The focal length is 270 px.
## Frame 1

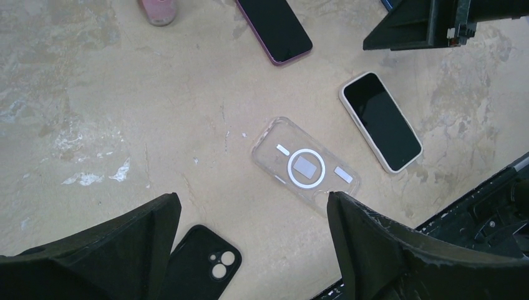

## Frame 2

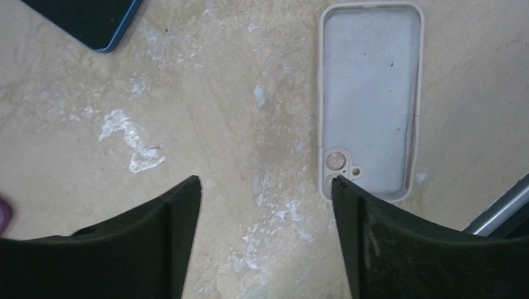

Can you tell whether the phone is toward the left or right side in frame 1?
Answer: Right.
